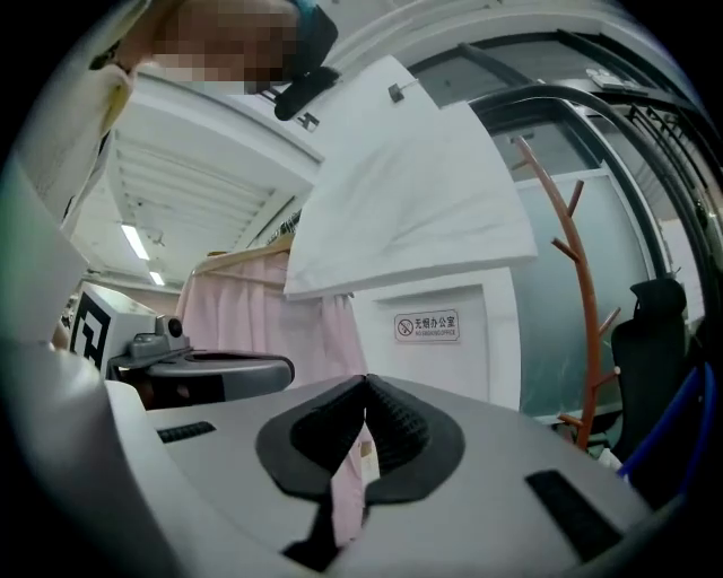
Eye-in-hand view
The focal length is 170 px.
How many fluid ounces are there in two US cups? Two US cups hold 16 US fluid ounces.
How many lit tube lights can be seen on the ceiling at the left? Two lit tube lights can be seen there.
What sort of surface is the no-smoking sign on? On a white panel
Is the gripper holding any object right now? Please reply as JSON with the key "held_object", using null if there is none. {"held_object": null}
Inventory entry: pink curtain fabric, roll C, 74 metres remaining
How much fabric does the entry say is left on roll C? The entry says 74 metres are left on roll C.
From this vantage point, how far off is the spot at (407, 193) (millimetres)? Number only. 200
